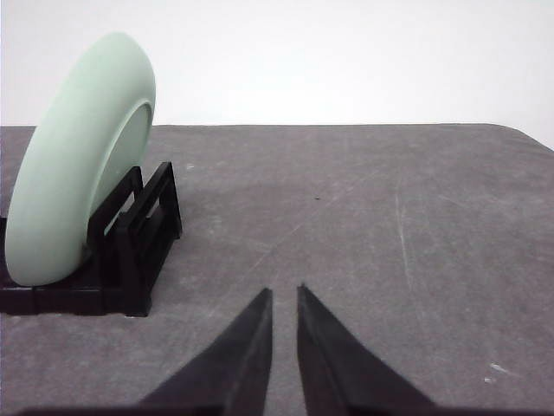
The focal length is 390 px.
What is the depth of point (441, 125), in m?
0.716
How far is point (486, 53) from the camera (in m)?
0.655
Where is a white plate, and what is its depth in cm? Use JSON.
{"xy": [89, 139], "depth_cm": 22.8}
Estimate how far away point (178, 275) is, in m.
0.341
